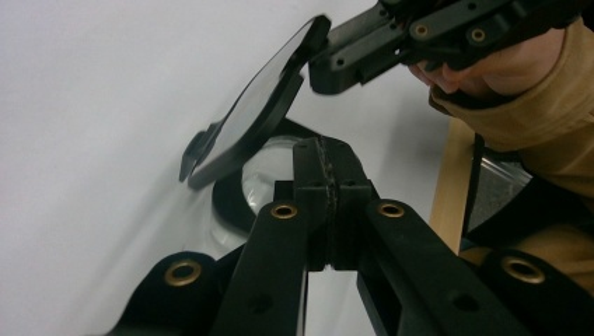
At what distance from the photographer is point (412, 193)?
28.6 centimetres

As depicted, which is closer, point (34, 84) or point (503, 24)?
point (503, 24)

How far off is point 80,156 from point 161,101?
0.245 ft

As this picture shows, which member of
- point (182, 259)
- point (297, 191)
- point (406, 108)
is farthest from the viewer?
point (406, 108)

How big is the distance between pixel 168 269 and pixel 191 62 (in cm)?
26.3

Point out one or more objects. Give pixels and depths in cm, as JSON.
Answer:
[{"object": "raised black lid", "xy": [259, 105], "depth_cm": 13.3}]

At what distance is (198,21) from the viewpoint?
30.9cm

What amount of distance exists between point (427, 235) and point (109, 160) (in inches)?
9.08

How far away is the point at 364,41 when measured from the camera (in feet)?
0.412

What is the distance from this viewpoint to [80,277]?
18.8 centimetres

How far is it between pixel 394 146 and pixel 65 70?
0.300 metres

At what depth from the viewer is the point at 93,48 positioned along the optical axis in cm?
26.3

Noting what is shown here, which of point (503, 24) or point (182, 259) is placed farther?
point (503, 24)

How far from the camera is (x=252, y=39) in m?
0.318

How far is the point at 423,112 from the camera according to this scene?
1.106 feet

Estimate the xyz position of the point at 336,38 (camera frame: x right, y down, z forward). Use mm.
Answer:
(18, -55, 129)

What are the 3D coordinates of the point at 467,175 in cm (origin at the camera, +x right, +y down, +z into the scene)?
(18.0, 0.9, 31.7)

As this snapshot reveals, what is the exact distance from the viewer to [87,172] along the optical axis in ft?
0.708
